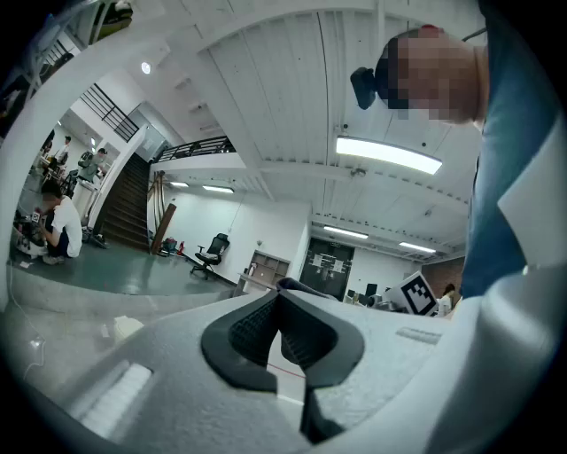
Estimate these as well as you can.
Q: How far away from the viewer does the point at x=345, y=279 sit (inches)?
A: It's about 188.9 inches away.
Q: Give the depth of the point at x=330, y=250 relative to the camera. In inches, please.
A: 210.4 inches or so.
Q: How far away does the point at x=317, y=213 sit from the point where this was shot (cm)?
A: Estimated at 385.6 centimetres.
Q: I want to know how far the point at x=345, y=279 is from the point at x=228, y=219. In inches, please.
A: Around 190.7 inches, point to point.
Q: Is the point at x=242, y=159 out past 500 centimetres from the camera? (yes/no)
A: no
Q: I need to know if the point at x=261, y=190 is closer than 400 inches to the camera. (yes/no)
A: yes
